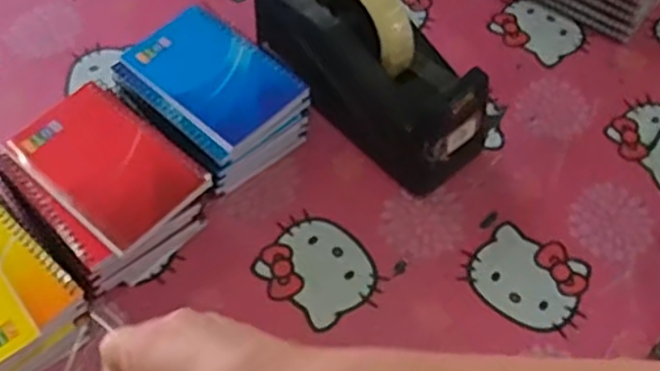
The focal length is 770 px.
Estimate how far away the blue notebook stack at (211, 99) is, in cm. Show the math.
Edges: (156, 30), (282, 158)
Real size ≈ 14.2 cm
Apparent size = √((282 − 156)² + (158 − 30)²) = 180 px
Distance from the camera = focal length × real size ÷ apparent size = 770 × 14.2 ÷ 180 = 60.7 cm
